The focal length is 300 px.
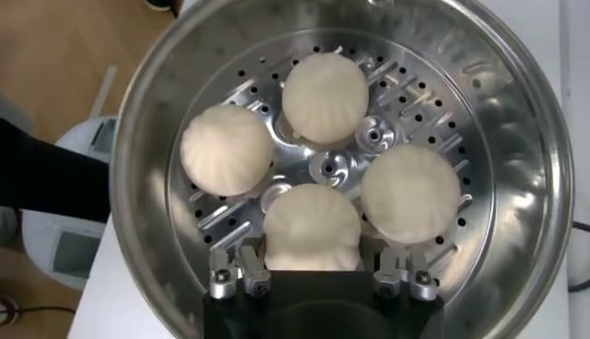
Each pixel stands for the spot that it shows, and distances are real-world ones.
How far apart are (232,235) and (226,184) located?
4.6 centimetres

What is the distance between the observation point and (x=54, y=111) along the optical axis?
1.310 metres

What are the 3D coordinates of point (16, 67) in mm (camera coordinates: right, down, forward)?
(-1287, -470, 1368)

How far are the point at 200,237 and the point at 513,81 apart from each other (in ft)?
0.866

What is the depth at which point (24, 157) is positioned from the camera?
649 millimetres

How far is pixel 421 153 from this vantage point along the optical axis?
0.728ft

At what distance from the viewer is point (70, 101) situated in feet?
4.329

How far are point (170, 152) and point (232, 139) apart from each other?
67 mm

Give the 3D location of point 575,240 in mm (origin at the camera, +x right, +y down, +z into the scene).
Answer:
(343, 87, 371)

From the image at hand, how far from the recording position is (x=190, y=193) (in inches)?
10.33

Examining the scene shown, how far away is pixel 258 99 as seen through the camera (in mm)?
285

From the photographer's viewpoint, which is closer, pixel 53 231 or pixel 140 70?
pixel 140 70

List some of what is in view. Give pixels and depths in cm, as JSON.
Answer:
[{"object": "others", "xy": [227, 148], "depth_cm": 23.2}]

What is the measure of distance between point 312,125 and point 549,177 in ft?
0.528

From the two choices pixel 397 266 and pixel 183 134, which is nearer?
pixel 397 266

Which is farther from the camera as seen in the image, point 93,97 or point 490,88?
point 93,97

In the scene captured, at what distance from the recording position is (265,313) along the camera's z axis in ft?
0.428

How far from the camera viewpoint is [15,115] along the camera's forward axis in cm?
64.3
